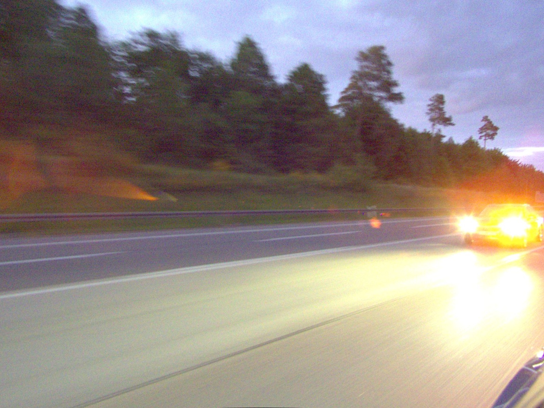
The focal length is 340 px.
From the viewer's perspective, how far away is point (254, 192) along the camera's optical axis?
27.4m

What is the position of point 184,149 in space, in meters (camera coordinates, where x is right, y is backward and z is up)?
(-8.54, -32.65, 5.15)

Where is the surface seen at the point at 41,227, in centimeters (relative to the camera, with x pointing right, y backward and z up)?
(-998, -1431, -100)

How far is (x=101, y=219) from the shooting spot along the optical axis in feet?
56.3

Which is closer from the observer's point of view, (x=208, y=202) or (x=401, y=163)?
(x=208, y=202)

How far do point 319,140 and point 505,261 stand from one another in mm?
41026

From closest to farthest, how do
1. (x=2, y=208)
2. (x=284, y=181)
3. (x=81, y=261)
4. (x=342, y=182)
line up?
(x=81, y=261), (x=2, y=208), (x=284, y=181), (x=342, y=182)

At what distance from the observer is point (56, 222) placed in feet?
50.2

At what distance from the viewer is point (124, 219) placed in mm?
17959

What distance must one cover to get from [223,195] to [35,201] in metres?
11.8

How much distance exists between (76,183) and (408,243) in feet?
58.6

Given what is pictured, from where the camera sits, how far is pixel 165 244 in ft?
37.0

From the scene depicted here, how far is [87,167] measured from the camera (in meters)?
20.8

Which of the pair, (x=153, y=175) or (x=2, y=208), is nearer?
(x=2, y=208)

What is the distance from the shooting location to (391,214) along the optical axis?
31.3m

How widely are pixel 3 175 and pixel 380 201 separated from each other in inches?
1337

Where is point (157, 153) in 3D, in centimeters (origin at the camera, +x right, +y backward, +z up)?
(-1030, -2992, 432)

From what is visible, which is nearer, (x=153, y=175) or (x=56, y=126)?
(x=153, y=175)

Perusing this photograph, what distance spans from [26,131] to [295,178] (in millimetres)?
22185

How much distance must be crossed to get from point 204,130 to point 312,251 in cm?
2820

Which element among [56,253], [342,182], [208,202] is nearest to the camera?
[56,253]

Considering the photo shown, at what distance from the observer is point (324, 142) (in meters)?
47.7

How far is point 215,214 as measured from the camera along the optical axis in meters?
19.8
